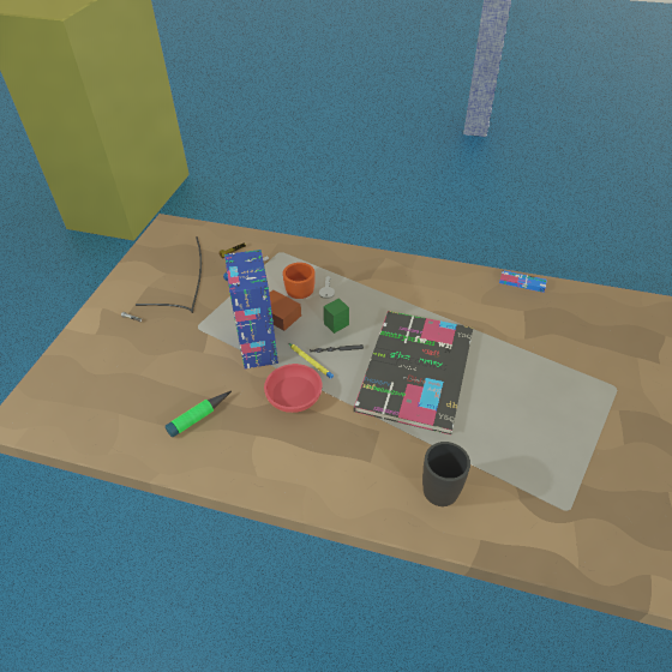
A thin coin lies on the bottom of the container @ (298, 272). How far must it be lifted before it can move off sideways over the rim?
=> 2.9 centimeters
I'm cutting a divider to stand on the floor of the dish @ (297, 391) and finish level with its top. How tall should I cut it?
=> 1.6 centimeters
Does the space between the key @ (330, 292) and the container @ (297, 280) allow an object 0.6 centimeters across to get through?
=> yes
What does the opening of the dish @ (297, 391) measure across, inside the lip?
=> 7.0 centimeters
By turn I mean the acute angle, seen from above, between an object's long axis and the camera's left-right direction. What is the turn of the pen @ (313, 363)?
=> 45°
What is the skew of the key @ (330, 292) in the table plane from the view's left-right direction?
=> 87°
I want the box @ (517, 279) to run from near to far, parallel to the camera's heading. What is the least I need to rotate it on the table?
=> 70°
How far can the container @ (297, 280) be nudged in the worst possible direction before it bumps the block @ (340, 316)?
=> 6.1 centimeters
